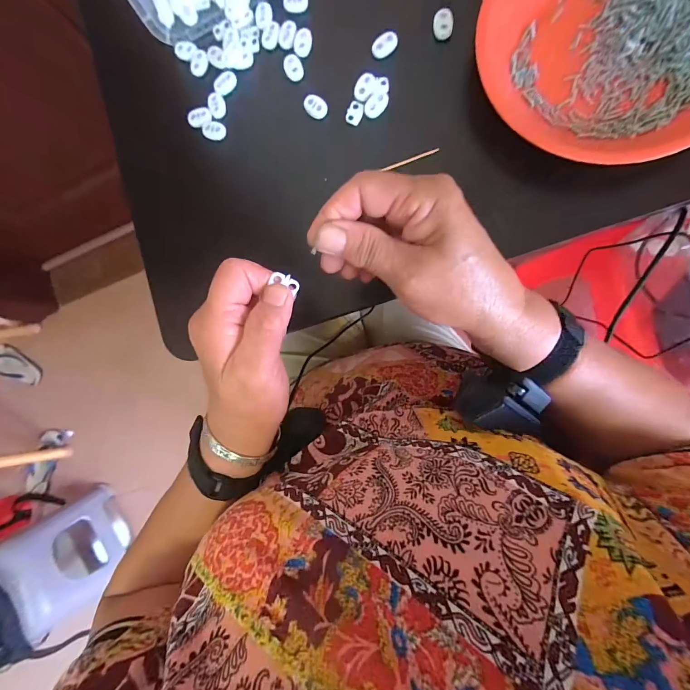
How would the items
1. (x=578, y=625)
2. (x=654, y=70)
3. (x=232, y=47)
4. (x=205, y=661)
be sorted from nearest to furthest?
(x=578, y=625), (x=205, y=661), (x=654, y=70), (x=232, y=47)

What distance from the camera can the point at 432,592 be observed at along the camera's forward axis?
0.15 meters

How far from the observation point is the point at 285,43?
1.012ft

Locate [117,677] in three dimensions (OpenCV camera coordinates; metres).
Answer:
(-0.119, 0.174, 0.178)

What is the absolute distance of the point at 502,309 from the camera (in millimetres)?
192

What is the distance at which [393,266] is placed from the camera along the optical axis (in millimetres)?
184

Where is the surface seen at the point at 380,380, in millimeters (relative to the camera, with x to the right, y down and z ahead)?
(33, 33, 324)

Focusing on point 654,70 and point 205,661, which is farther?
point 654,70

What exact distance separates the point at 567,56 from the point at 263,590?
16.54 inches

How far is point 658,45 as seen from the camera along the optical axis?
0.25 metres

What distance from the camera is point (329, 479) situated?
0.702 feet

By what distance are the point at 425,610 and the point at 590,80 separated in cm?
37.2

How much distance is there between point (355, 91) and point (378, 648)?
0.38 m

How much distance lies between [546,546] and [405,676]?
0.267 feet

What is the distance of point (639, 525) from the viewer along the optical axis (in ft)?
0.59

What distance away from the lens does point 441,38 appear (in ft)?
0.94

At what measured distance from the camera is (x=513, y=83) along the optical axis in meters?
0.27

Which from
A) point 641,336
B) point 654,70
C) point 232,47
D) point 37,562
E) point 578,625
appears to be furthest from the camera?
point 37,562

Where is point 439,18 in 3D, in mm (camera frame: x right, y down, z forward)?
(78, -268, 280)

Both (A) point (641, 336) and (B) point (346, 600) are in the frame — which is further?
(A) point (641, 336)

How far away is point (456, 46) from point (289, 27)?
0.489 feet

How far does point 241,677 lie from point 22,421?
63.56 inches

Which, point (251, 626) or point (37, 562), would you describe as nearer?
point (251, 626)
